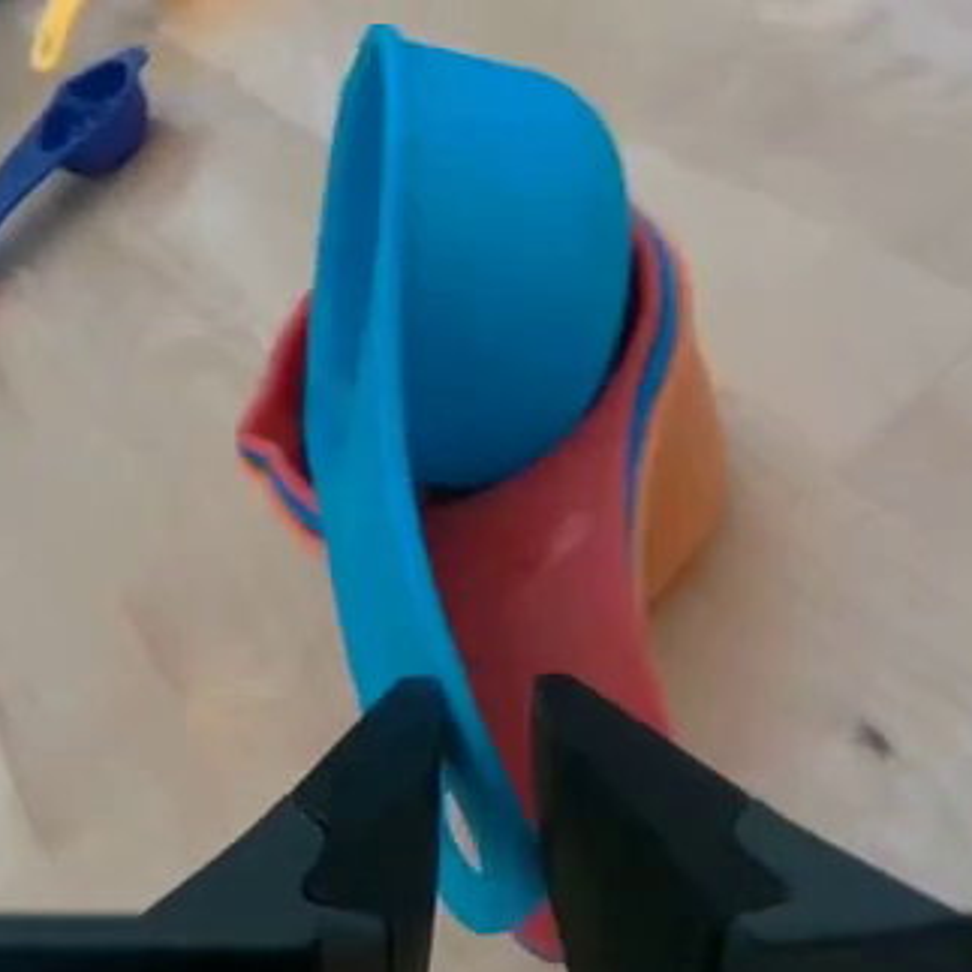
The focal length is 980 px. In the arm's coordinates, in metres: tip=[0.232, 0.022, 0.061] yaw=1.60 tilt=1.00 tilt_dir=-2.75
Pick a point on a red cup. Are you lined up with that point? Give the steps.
Red cup: pixel (537, 606)
Where the gripper would land if it went straight down: (668, 860)
Gap right in the picture ≈ 0.000 m
Gap up in the picture ≈ 0.024 m
Picture right, in the arm's axes = (cos(yaw), sin(yaw)) = (cos(1.60), sin(1.60)) = (-0.029, 1.000)
Picture up, in the arm's axes = (-sin(yaw), cos(yaw)) = (-1.000, -0.029)
Move = gap right × picture right + gap up × picture up = 0.000 × (-0.029, 1.000) + 0.024 × (-1.000, -0.029) = (-0.024, -0.001) m
New position = tip + move = (0.232, 0.022) + (-0.024, -0.001) = (0.208, 0.021) m
Length of the move = √((-0.024)² + (-0.001)²) = 0.024 m
Lined up (within 0.02 m)? 0.024 ≥ 0.02, so no
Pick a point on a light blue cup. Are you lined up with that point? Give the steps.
Light blue cup: pixel (470, 287)
Where the gripper would land if it went straight down: (668, 860)
Gap right in the picture ≈ 0.006 m (measured in the arm's xy plane; from this camera angle, the point appears left of the landing spot)
Gap up in the picture ≈ 0.057 m
Picture right, in the arm's axes = (cos(yaw), sin(yaw)) = (cos(1.60), sin(1.60)) = (-0.029, 1.000)
Picture up, in the arm's axes = (-sin(yaw), cos(yaw)) = (-1.000, -0.029)
Move = gap right × picture right + gap up × picture up = 0.006 × (-0.029, 1.000) + 0.057 × (-1.000, -0.029) = (-0.057, 0.004) m
New position = tip + move = (0.232, 0.022) + (-0.057, 0.004) = (0.175, 0.026) m
Length of the move = √((-0.057)² + 0.004²) = 0.057 m
Lined up (within 0.02 m)? 0.057 ≥ 0.02, so no
